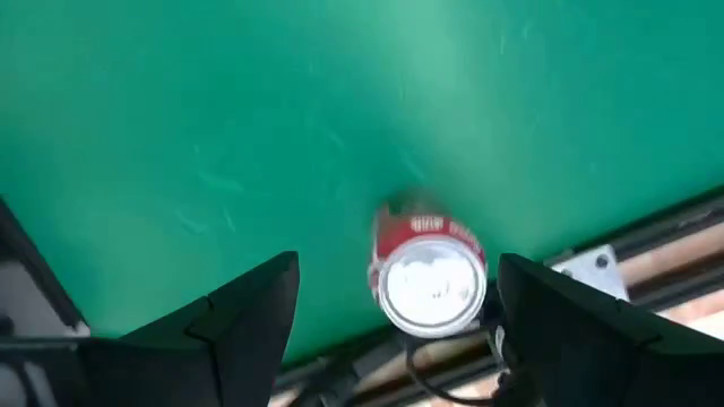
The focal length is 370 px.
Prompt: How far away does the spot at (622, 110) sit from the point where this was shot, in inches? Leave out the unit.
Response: 11.3

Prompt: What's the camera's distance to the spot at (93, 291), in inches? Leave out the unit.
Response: 12.9

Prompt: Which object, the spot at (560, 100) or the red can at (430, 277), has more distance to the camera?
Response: spot at (560, 100)

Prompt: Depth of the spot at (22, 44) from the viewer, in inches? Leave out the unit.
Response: 11.2

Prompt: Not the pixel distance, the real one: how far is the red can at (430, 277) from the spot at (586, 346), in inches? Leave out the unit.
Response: 4.7

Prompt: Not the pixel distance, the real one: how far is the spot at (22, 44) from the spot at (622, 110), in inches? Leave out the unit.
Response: 18.7

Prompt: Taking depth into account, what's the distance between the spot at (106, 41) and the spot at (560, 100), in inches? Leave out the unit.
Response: 14.1

